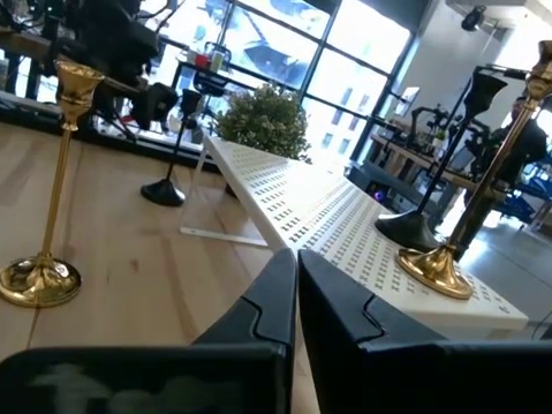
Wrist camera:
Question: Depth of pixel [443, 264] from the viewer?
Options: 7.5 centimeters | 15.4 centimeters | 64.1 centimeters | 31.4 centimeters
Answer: 31.4 centimeters

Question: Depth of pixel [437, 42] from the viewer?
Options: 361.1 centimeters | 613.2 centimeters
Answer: 361.1 centimeters

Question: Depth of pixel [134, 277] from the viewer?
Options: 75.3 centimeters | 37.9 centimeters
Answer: 37.9 centimeters

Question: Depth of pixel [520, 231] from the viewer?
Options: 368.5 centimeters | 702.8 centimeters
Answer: 368.5 centimeters

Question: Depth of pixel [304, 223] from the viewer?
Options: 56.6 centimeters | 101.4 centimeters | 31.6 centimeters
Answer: 31.6 centimeters

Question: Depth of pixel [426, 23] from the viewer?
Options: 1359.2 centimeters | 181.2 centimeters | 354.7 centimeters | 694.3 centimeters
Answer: 354.7 centimeters

